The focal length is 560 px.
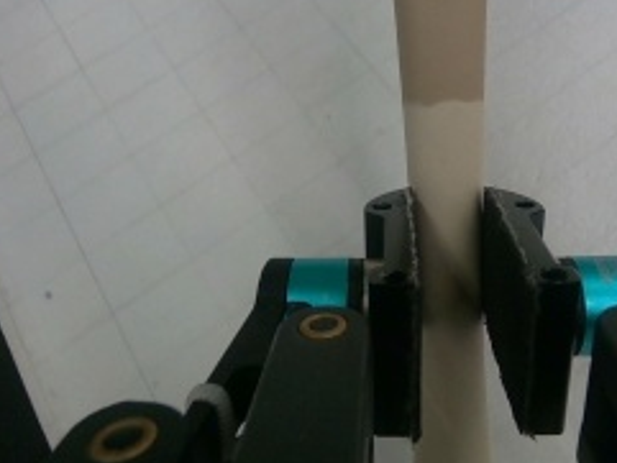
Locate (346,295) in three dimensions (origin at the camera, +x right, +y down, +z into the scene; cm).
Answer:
(0.6, 0.9, 8.3)

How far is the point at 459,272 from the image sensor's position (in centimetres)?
9.3

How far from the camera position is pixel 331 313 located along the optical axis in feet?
0.24

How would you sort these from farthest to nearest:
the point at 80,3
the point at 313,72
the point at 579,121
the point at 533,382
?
the point at 80,3 → the point at 313,72 → the point at 579,121 → the point at 533,382

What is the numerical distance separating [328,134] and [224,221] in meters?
0.04

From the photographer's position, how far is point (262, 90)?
166mm

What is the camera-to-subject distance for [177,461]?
0.06 m

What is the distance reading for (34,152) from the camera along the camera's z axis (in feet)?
0.58

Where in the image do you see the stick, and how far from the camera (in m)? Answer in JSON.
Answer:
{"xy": [439, 103], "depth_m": 0.089}

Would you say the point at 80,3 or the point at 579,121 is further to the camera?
the point at 80,3

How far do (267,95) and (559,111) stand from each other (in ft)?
0.27

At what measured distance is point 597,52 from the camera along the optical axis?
145 mm

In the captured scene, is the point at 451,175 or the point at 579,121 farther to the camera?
the point at 579,121

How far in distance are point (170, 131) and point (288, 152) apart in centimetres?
3.7

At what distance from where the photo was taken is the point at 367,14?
0.17 metres

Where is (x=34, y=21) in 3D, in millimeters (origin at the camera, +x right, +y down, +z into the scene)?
(-89, -70, 197)

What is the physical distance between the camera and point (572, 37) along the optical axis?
14.9 cm

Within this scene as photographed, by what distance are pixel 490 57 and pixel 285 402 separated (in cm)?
12.8
